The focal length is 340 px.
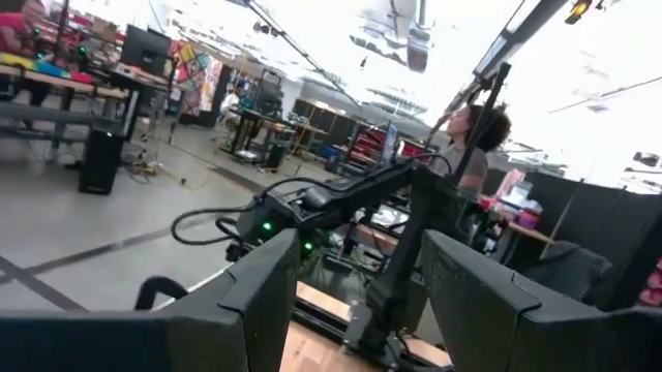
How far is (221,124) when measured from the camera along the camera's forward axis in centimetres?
620.9

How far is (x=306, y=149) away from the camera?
5818mm

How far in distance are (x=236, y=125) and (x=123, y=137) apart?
123.59 inches

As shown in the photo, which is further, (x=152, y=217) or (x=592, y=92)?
(x=592, y=92)

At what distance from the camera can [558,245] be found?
2.514m

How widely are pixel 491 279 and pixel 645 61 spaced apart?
15.046 ft

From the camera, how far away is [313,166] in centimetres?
581.7

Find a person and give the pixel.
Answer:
[494,128]

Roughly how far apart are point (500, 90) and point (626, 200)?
2.388 meters

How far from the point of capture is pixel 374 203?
0.580m

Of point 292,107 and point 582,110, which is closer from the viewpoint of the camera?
point 582,110

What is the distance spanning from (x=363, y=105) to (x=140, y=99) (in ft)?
10.609

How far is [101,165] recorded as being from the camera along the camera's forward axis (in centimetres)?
304.4

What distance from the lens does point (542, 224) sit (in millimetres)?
3760

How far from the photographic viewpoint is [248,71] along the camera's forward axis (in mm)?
5828

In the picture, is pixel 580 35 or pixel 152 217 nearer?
pixel 152 217

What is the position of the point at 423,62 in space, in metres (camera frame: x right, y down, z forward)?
(1.356, -1.893, 5.005)

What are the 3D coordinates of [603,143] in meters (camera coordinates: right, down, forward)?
(3.523, -0.594, 4.314)
